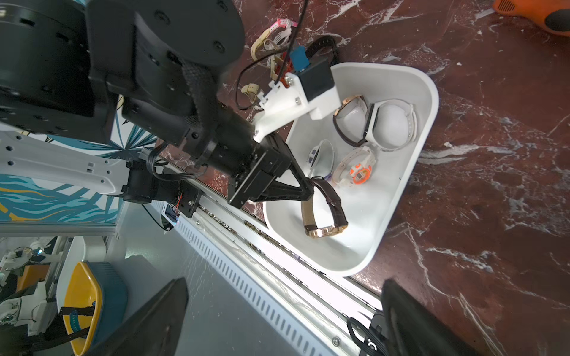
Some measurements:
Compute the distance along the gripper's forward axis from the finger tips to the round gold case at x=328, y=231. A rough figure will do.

12 centimetres

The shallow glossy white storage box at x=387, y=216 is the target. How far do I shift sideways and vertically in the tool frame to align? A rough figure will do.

right: 11 centimetres / down: 4 centimetres

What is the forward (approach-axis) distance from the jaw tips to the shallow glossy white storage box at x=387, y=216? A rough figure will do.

11 centimetres

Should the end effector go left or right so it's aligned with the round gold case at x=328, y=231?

right

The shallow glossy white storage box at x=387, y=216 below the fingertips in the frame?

no

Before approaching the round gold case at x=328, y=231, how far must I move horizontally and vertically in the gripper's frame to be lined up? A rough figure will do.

right: 5 centimetres / down: 7 centimetres

